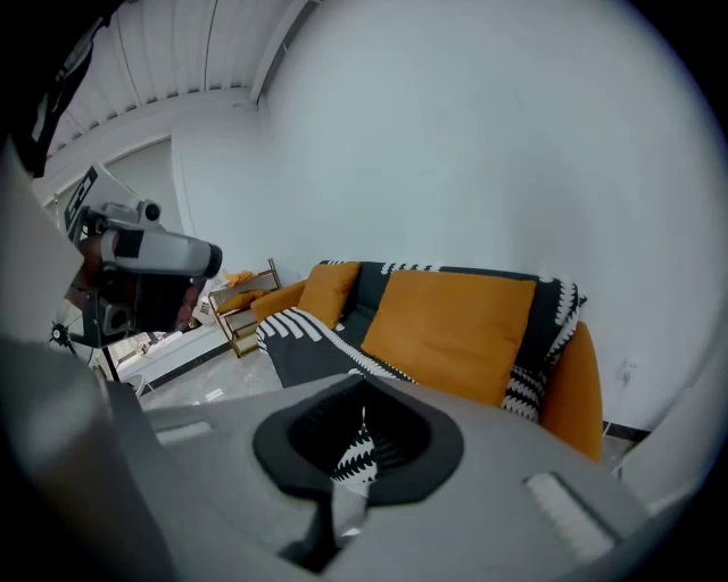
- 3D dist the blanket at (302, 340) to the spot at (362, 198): 32.4 inches
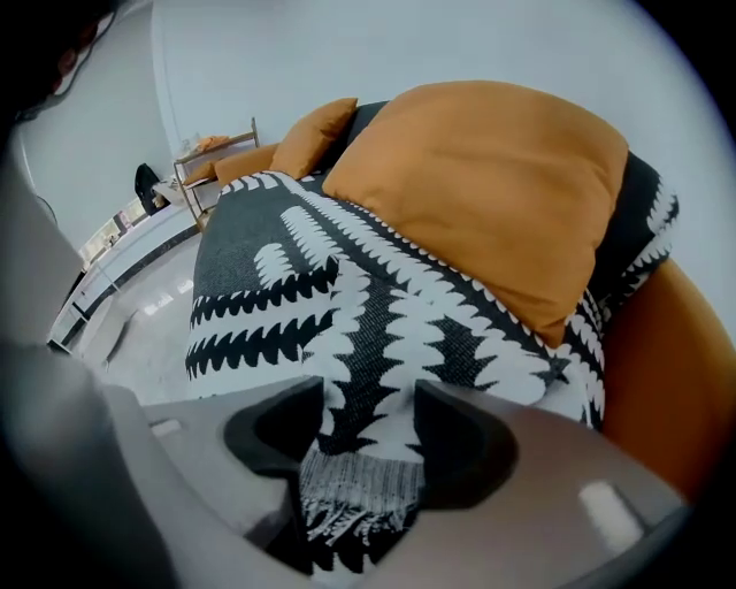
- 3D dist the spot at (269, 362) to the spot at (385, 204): 10.5 inches
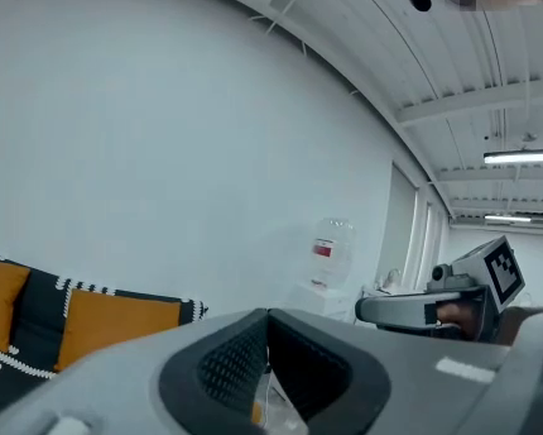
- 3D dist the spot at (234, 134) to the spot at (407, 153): 114.1 inches
